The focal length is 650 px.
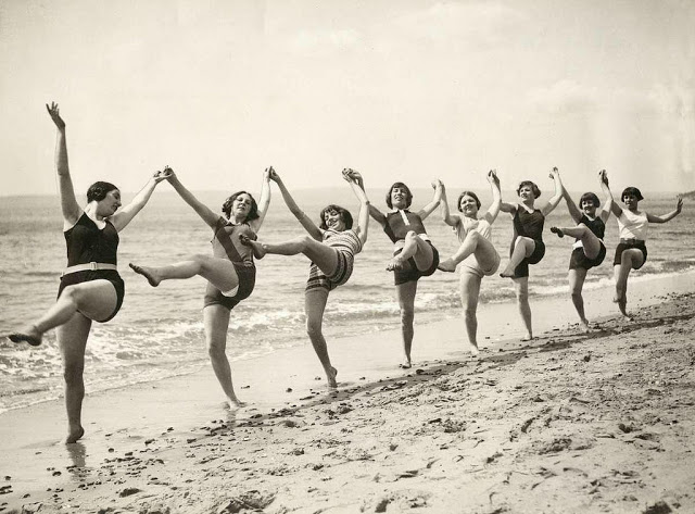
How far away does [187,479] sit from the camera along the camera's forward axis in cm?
391

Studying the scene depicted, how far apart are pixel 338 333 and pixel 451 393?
18.2 feet

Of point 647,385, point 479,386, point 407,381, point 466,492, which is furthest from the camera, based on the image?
point 407,381

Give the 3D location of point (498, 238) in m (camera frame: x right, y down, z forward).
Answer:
(8.05, -0.98, 34.38)

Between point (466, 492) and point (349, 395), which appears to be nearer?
point (466, 492)

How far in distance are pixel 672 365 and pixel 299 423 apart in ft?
9.41

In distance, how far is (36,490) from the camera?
4.10 m

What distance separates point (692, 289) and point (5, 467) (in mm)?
13360

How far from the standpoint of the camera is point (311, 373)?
290 inches

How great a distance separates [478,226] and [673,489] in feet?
16.9

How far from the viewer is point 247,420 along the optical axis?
542 cm

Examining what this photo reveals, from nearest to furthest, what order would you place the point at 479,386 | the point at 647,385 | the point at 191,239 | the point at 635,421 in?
the point at 635,421
the point at 647,385
the point at 479,386
the point at 191,239

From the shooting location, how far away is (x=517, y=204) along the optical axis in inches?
334

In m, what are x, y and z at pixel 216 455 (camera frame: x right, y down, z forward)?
(-0.89, 1.36, 4.41)

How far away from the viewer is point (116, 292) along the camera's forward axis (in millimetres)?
4918

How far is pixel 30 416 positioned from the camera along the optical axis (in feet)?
19.7

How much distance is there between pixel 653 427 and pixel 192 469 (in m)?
2.76

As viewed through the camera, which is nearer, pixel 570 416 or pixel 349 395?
pixel 570 416

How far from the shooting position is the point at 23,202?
102ft

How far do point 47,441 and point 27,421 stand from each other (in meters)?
0.84

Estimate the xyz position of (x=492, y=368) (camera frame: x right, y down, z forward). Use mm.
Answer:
(1385, 1068, 6180)

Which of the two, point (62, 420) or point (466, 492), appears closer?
point (466, 492)

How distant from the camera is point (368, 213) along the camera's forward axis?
7.00 meters
